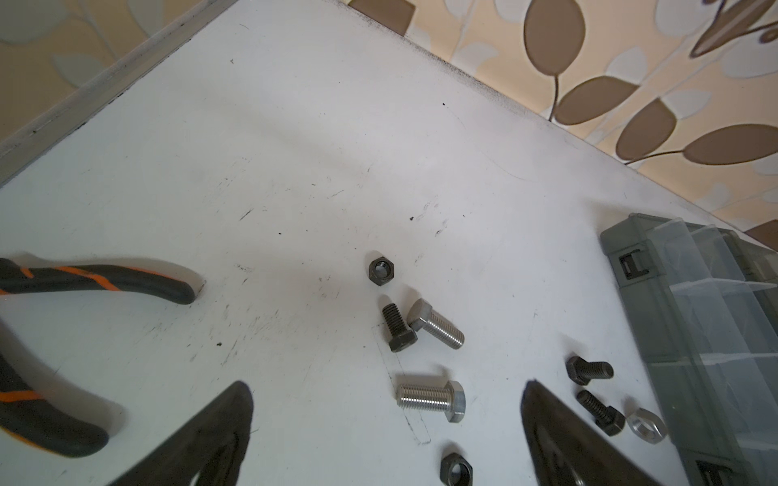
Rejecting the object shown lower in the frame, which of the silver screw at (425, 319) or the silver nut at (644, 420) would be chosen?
the silver screw

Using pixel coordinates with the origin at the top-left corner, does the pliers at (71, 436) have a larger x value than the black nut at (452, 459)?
no

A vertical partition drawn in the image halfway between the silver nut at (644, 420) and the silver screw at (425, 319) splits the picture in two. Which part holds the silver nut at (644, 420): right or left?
right

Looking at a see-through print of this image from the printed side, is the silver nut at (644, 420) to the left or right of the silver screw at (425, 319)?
right

